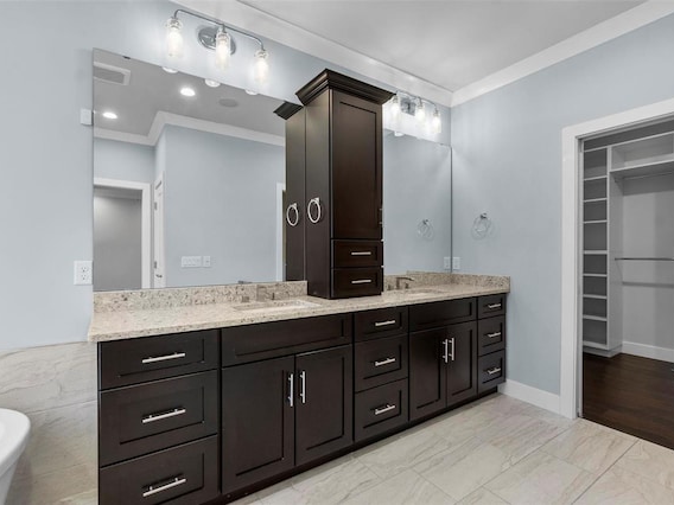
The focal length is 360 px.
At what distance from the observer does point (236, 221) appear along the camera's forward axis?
7.70 feet

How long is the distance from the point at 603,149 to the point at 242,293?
4276mm

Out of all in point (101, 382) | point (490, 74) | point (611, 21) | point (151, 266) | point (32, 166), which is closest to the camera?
point (101, 382)

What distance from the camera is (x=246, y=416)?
177cm

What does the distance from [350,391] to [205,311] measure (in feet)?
3.13

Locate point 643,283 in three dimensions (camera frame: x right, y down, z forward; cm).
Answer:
(343, 35, 413)

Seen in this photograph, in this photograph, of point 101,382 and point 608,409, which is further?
point 608,409

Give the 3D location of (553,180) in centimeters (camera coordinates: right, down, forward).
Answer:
(168, -56, 285)

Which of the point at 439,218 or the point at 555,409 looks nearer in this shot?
the point at 555,409

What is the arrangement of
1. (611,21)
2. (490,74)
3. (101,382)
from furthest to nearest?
1. (490,74)
2. (611,21)
3. (101,382)

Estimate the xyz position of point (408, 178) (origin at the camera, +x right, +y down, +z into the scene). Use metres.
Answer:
(0.64, -0.67, 3.28)

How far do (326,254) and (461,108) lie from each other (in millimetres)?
2226

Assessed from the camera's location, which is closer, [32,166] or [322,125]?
[32,166]

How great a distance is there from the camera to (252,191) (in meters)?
2.41

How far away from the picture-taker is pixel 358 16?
2427 mm

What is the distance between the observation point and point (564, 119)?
2.80m

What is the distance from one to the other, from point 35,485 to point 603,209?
545cm

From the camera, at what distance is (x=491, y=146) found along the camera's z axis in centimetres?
328

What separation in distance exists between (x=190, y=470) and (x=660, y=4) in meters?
3.74

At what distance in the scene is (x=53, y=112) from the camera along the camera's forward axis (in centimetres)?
178

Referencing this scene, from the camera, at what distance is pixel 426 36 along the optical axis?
8.75 ft

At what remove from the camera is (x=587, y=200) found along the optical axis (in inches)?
164

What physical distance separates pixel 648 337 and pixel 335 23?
456 cm
